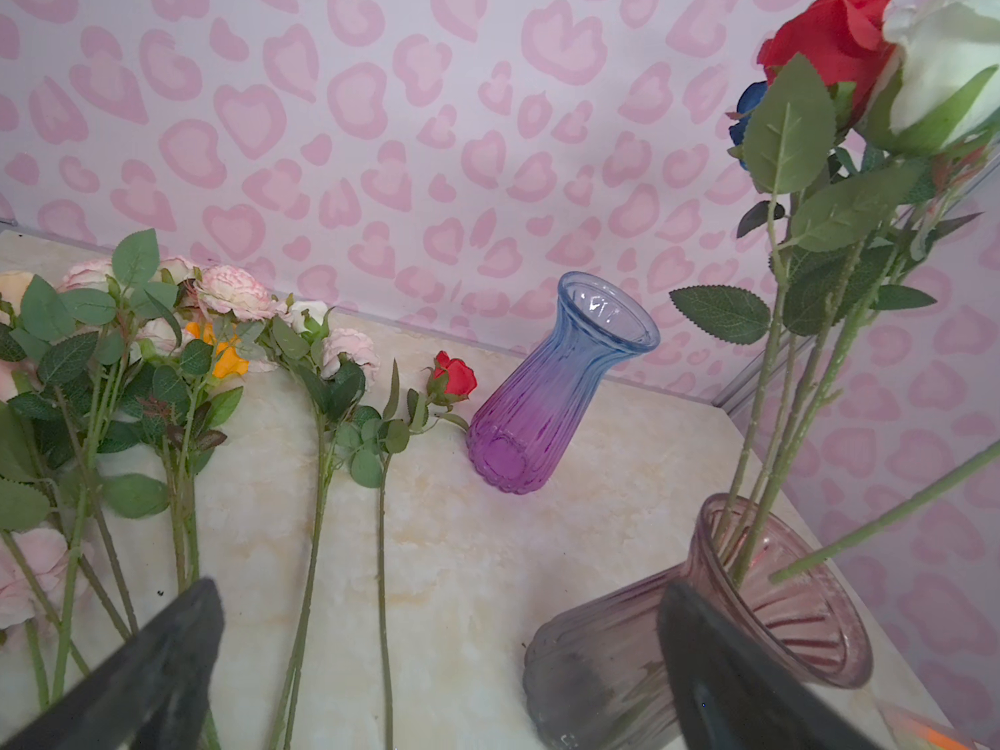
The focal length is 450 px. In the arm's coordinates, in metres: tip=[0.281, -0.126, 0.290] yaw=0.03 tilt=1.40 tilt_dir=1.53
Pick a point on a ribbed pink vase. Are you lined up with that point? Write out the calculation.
Ribbed pink vase: pixel (596, 681)
Where the gripper would land if it went straight down: below the image
Error right in the image ≈ 0.199 m
Error up in the image ≈ 0.069 m
Image right, in the arm's axes = (cos(yaw), sin(yaw)) = (cos(0.03), sin(0.03)) = (1.000, 0.030)
Image up, in the arm's axes = (-sin(yaw), cos(yaw)) = (-0.030, 1.000)
Move = error right · image right + error up · image up = 0.199 · (1.000, 0.030) + 0.069 · (-0.030, 1.000) = (0.197, 0.075) m
Target = tip + move = (0.281, -0.126) + (0.197, 0.075) = (0.478, -0.051) m
Length of the move = √(0.197² + 0.075²) = 0.211 m
Lined up (within 0.02 m)? 0.211 ≥ 0.02, so no
